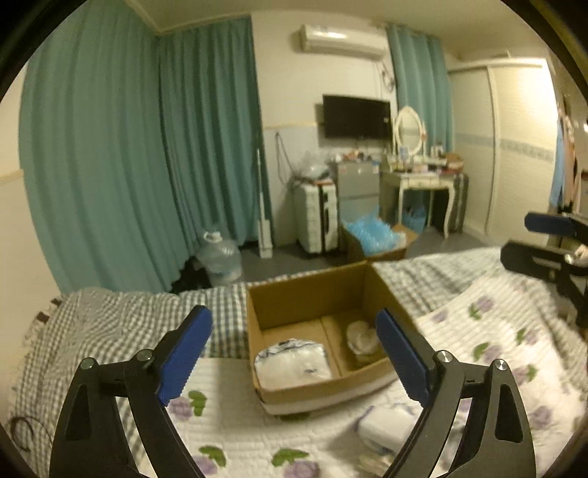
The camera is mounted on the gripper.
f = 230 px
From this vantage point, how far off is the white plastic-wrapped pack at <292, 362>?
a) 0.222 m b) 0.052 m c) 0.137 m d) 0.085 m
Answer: a
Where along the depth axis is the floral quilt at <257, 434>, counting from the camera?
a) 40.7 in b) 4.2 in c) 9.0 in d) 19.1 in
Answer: c
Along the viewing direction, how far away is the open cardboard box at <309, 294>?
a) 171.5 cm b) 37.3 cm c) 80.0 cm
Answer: b
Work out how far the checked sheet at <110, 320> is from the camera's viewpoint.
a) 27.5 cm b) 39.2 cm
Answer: b
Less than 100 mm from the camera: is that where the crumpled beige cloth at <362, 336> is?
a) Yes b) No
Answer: b
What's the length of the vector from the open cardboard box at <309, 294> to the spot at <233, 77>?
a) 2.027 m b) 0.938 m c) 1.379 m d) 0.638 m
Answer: a
